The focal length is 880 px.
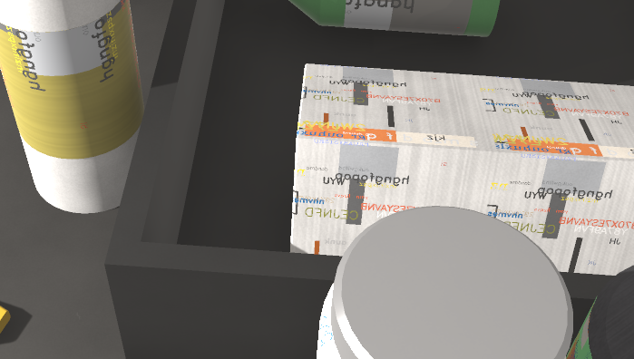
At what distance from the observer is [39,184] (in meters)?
0.432

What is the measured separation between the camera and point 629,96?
398mm

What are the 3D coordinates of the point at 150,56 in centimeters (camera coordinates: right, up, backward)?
(-9.8, 7.2, -51.3)

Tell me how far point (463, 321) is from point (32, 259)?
0.257m

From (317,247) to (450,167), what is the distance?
67 millimetres

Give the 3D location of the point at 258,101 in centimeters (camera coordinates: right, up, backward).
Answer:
(-3.3, 4.4, -48.9)

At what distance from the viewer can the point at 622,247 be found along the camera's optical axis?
1.210 ft

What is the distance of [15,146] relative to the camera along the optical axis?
1.517 ft

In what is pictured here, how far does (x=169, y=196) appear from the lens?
390 mm

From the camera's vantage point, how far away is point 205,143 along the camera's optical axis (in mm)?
466

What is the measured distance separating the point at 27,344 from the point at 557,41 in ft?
1.142

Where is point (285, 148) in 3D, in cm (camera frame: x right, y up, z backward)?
(-1.7, 1.7, -46.6)

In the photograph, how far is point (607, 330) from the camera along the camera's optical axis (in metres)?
0.275

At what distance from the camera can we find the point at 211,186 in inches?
17.58

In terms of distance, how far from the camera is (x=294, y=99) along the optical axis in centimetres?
49.1

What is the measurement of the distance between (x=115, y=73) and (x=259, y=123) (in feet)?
0.368
